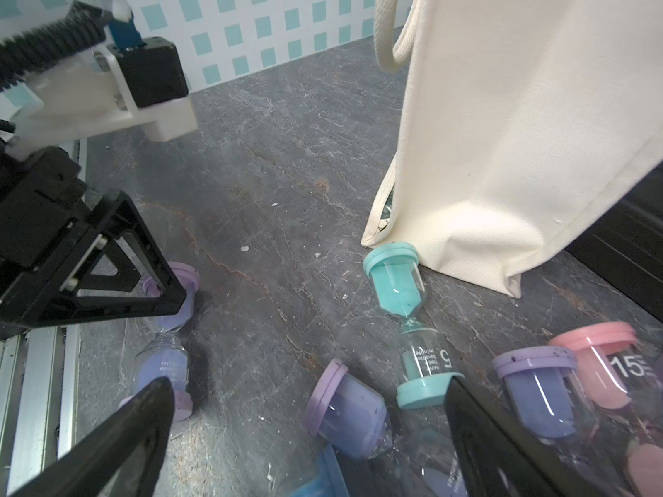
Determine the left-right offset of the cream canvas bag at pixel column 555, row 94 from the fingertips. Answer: 12.2 centimeters right
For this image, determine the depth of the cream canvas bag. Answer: 13.9 centimeters
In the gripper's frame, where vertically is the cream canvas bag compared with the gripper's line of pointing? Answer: 8.7 centimeters up
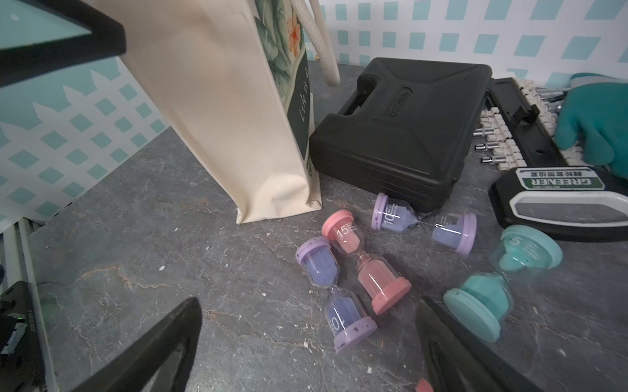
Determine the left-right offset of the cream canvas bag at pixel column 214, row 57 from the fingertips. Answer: 7.8 centimeters left
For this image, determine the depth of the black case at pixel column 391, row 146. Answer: 27.3 centimeters
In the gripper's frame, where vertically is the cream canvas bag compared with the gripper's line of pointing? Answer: 9.8 centimeters up
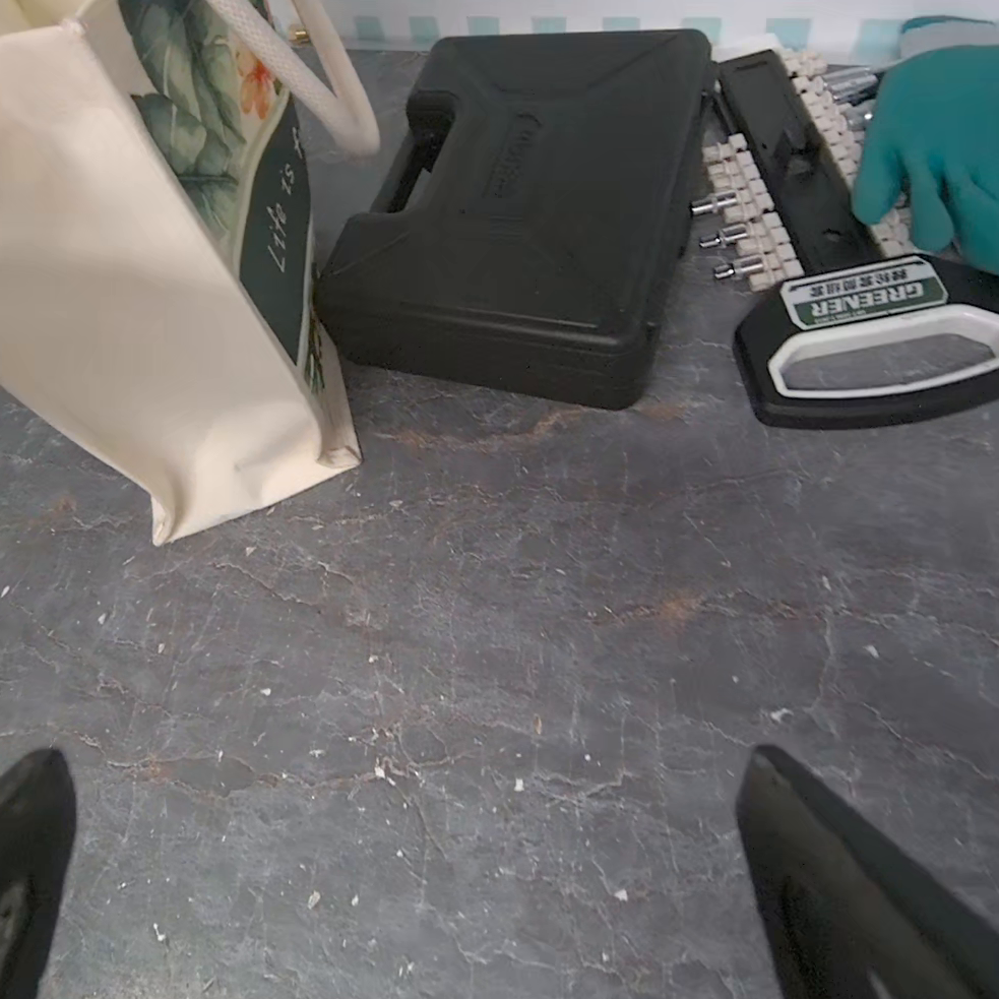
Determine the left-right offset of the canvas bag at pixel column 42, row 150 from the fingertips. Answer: 13.8 centimeters left
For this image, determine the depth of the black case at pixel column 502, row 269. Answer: 36.5 centimeters
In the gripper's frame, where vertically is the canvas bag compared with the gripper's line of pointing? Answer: 5.6 centimeters up
